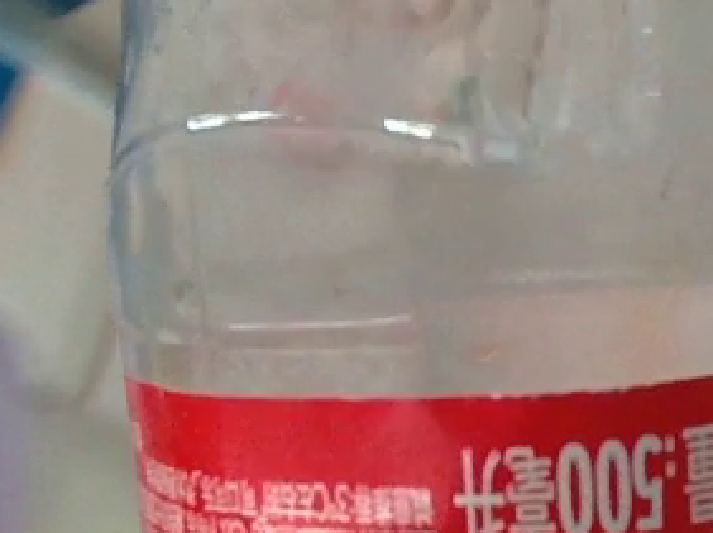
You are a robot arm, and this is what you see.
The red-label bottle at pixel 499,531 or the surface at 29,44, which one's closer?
The red-label bottle at pixel 499,531.

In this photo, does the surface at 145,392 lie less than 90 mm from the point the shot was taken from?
Yes.

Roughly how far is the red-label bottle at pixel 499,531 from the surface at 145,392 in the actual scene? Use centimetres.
Approximately 2.6 cm.

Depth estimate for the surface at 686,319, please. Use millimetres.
Approximately 54 mm.

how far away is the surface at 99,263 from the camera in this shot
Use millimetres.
Approximately 916 mm.

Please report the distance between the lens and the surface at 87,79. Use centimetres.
Approximately 91.2 cm.

